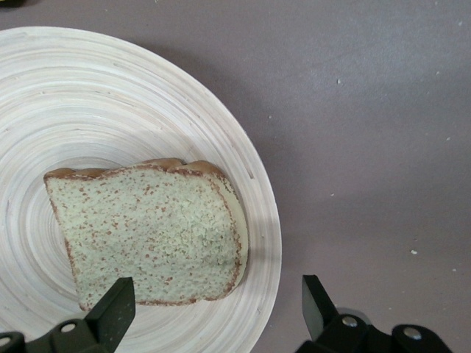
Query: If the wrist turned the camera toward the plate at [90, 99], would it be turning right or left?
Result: left
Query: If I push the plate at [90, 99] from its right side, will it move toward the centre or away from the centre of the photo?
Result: away from the centre
